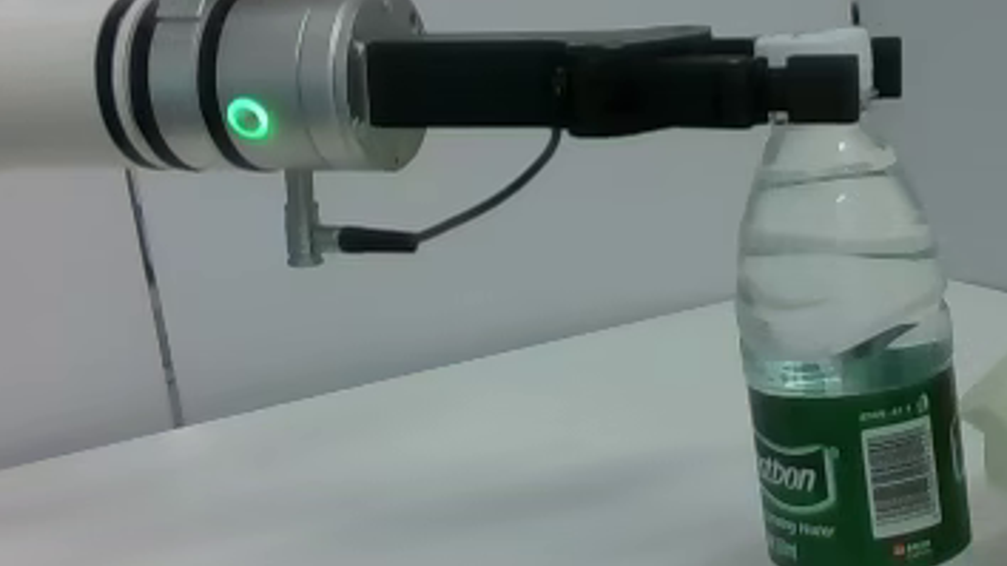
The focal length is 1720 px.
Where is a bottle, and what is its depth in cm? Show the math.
Location: (843, 283)
Endpoints: (752, 403), (953, 383)
Apparent span = sqrt((953 - 752)^2 + (403 - 383)^2) = 202 px
Actual span: about 5.6 cm
Depth = focal length * actual span / apparent span = 1720 * 5.6 / 202 = 47.7 cm
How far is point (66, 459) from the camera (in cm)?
82.5
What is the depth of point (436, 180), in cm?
91.7
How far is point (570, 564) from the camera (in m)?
0.60
